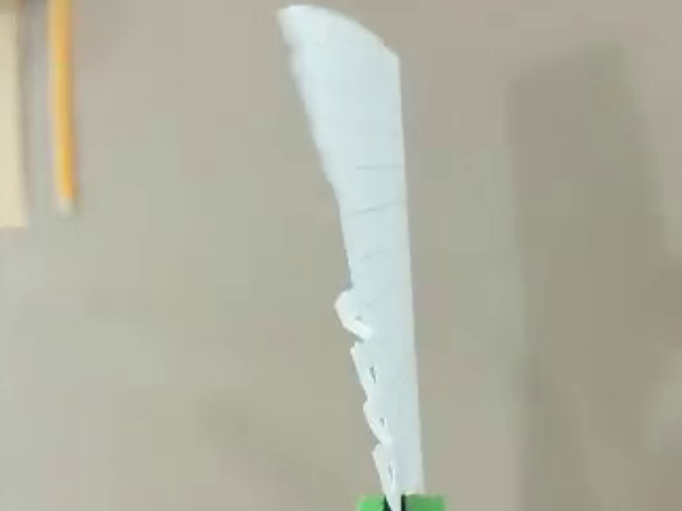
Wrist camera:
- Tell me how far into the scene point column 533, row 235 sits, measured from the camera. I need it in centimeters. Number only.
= 34.4
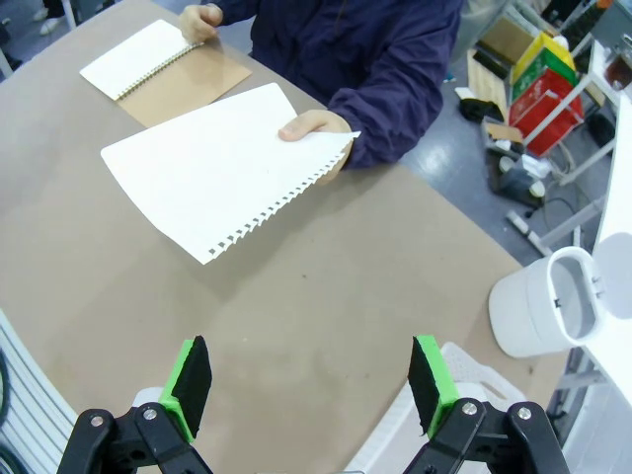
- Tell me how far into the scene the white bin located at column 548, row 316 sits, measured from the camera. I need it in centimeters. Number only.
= 37.5
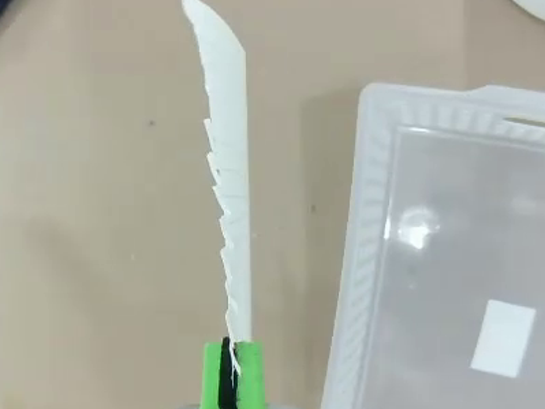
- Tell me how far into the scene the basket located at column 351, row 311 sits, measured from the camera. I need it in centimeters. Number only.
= 28.0
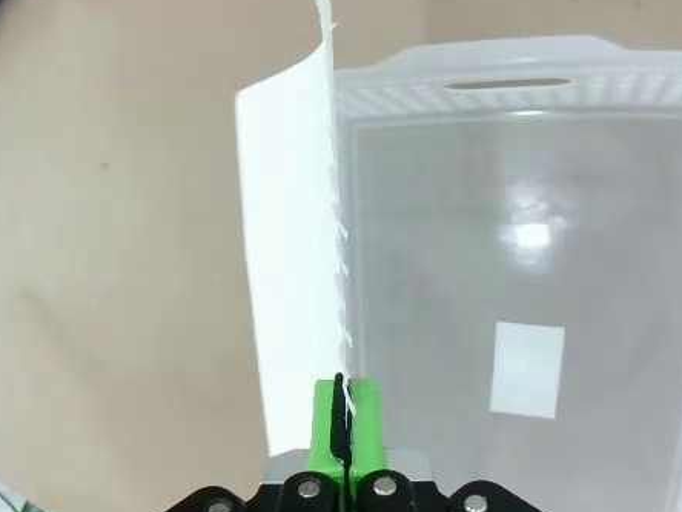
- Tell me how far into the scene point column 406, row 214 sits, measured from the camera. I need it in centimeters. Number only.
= 29.3
